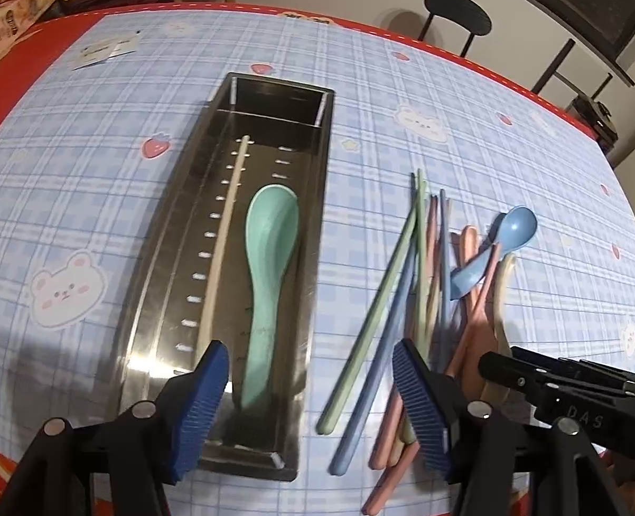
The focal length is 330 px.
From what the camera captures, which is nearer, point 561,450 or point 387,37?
point 561,450

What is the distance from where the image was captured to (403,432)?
0.177 metres

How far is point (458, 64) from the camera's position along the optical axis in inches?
17.99

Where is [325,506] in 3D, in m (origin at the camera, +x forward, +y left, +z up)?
(0.154, -0.006, -0.149)

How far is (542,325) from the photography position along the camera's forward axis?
0.812 feet

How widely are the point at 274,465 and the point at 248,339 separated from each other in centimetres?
8.1

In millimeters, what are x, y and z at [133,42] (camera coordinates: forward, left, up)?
(310, 242, 289)

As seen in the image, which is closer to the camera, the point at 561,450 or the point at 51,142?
the point at 561,450

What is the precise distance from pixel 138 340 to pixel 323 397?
0.113 meters

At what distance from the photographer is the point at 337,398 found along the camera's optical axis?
18.6 cm

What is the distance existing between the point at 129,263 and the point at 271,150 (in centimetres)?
14.7

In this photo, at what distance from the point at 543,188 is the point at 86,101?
0.557 meters

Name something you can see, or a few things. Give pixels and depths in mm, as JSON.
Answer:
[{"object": "green spoon", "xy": [268, 265], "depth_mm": 203}, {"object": "cream chopstick", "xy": [223, 239], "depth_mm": 214}, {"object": "steel tray", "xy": [154, 297], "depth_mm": 170}]

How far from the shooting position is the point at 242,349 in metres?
0.188

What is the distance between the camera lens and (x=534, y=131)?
1.375 feet

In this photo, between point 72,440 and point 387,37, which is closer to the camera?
point 72,440

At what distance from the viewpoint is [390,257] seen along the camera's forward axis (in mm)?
242

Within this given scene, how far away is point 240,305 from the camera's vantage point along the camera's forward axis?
0.201m
